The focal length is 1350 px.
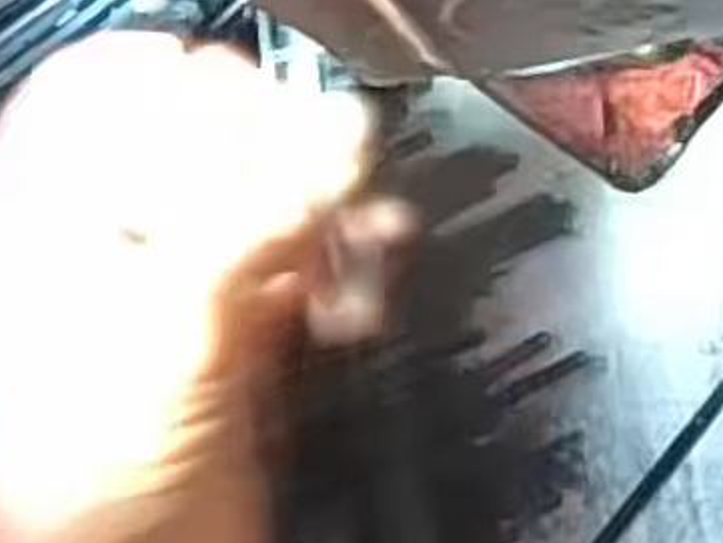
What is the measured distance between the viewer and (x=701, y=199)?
0.343m

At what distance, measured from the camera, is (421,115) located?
36.0cm

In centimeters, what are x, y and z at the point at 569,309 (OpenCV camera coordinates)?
(5.4, 1.0, 34.9)

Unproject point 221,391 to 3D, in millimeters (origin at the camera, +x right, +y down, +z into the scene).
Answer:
(-25, 22, 247)

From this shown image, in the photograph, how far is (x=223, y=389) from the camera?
0.813ft

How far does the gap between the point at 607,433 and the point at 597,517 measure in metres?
0.022

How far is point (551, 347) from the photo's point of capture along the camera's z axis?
35.0 cm

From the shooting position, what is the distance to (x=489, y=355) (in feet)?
1.158

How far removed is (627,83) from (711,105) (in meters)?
0.023

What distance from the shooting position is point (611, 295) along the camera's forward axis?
0.348 meters

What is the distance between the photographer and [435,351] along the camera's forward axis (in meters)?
0.355

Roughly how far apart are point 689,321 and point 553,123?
0.207ft

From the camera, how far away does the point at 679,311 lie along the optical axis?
1.134 ft

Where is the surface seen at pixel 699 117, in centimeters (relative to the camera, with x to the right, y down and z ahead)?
(8.8, -4.0, 34.6)

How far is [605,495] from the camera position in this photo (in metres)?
0.350
